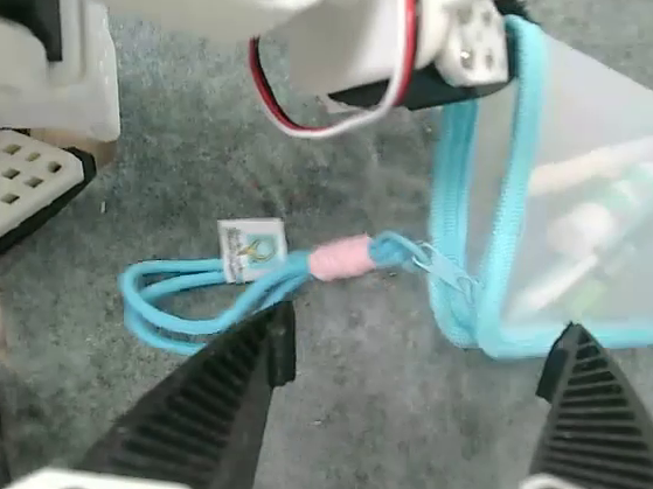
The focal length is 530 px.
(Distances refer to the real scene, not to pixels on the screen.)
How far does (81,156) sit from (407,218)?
0.506 feet

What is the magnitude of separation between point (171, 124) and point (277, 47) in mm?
64

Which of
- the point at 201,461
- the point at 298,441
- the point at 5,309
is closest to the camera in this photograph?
the point at 201,461

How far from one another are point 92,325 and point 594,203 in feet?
0.854

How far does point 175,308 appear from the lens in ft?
0.797

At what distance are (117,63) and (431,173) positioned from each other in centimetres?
15.9

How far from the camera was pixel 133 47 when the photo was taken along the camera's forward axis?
9.44 inches

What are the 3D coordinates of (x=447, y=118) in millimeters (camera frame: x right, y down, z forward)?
(45, -47, 195)

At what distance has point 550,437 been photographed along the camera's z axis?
87mm

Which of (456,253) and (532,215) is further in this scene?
(532,215)

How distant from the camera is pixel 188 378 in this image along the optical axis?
101 millimetres

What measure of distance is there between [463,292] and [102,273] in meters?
0.155

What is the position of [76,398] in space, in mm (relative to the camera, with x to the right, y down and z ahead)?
(-108, 66, 232)

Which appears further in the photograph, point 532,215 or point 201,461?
point 532,215

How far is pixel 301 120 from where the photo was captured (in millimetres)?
258

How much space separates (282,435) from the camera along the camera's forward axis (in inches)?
9.95

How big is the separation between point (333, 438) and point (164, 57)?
0.645ft

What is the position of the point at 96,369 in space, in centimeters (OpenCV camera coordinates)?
(-10.0, 5.4, 23.4)

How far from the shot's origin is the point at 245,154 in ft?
0.824

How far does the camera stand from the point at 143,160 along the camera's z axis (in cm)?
24.0

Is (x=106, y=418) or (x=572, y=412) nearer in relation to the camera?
(x=572, y=412)

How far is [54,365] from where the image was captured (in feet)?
0.756

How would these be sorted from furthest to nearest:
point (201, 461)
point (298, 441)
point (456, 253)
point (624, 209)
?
1. point (624, 209)
2. point (298, 441)
3. point (456, 253)
4. point (201, 461)
